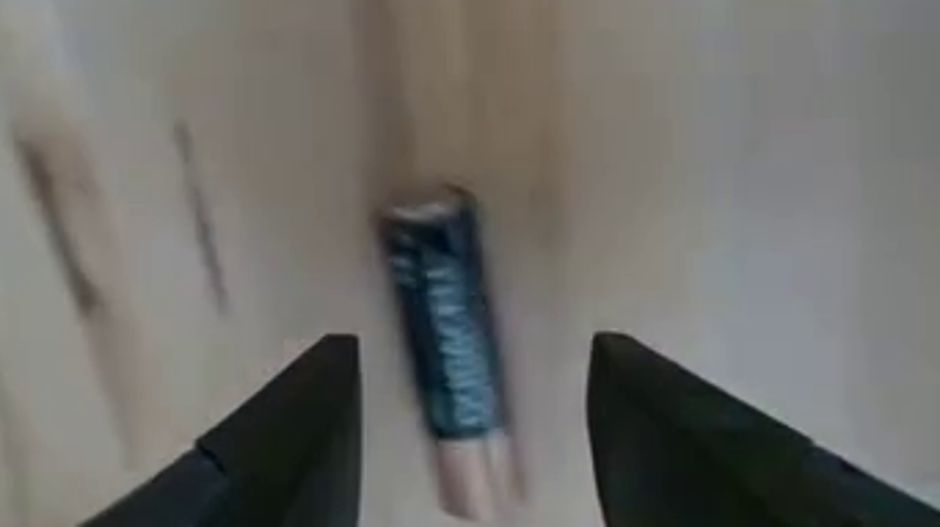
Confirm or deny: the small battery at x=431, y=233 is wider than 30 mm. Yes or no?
no
